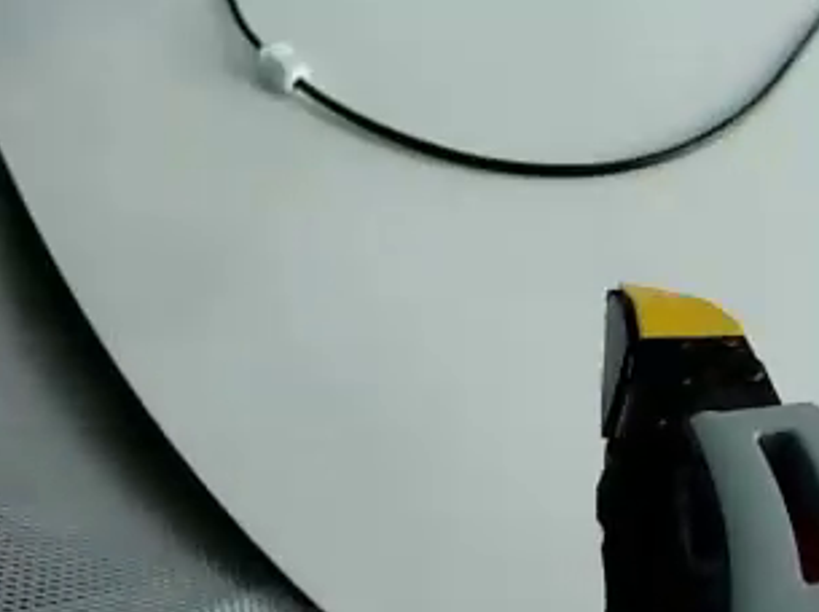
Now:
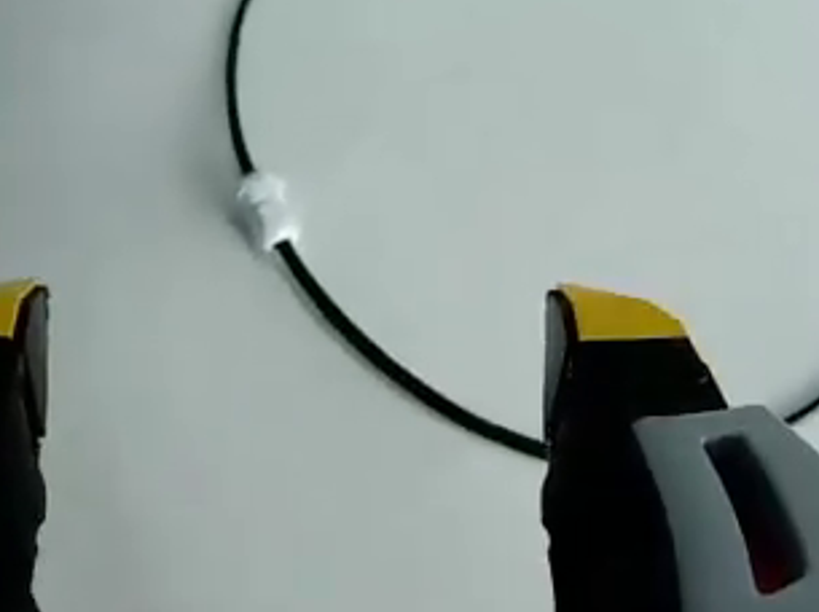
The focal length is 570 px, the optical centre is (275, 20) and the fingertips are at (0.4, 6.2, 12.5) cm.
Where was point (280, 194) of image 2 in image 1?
[289, 50]
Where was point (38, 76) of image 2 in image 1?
[67, 36]
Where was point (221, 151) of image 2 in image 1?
[234, 44]
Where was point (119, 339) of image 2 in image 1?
[186, 173]
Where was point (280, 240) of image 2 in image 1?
[296, 79]
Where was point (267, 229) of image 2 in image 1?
[286, 75]
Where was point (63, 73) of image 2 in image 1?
[88, 29]
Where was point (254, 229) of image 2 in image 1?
[277, 81]
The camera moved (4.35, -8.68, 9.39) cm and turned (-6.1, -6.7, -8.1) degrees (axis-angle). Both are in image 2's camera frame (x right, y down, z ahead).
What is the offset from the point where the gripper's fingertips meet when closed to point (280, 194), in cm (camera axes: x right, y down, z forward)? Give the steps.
In image 1: (289, 50)
Lens distortion: small
Without the rotation = (289, 50) rotated by (6.1, 6.7, 8.1) degrees = (356, -4)
Parallax in y = -4 − 194 = -198 px
Pixels from centre = -4 − 20 = -24 px
Depth = (focal length × move down − pixels from centre × move ahead) ÷ parallax = (570 × (-8.68) − (-24) × 9.39) ÷ (-198) = (-4947.6 − (-225.36)) ÷ (-198) = -4722.24 ÷ (-198) = 23.8 cm
Right of the camera ≈ 0.2 cm
Down from the camera ≈ 7.5 cm
From the fingertips = (right, down, depth) − fingertips = (0.2, 7.5, 23.8) − (0.4, 6.2, 12.5) = (-0.2, 1.3, 11.3) cm
Between the fingers? no
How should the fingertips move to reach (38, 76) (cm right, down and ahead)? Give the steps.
In image 1: (67, 36)
Lens distortion: small
Without the rotation = (67, 36) rotated by (6.1, 6.7, 8.1) degrees = (143, -48)
Parallax in y = -48 − 76 = -124 px
Pixels from centre = -48 − 20 = -68 px
Depth = (focal length × move down − pixels from centre × move ahead) ÷ parallax = (570 × (-8.68) − (-68) × 9.39) ÷ (-124) = (-4947.6 − (-638.52)) ÷ (-124) = -4309.08 ÷ (-124) = 34.8 cm
Right of the camera ≈ -15.4 cm
Down from the camera ≈ 3.6 cm
From the fingertips = (right, down, depth) − fingertips = (-15.4, 3.6, 34.8) − (0.4, 6.2, 12.5) = (-15.8, -2.6, 22.3) cm
Between the fingers? no
